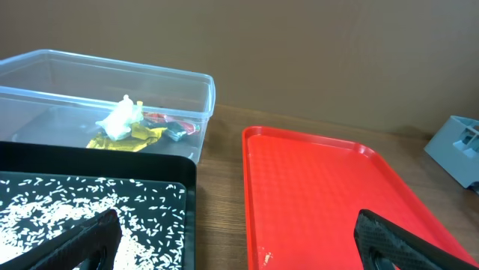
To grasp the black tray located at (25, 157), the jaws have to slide left.
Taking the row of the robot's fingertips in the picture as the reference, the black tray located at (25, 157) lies above it.
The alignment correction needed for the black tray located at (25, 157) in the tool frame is 26.5 centimeters left and 8.4 centimeters down.
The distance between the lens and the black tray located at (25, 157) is 29.8 centimeters.
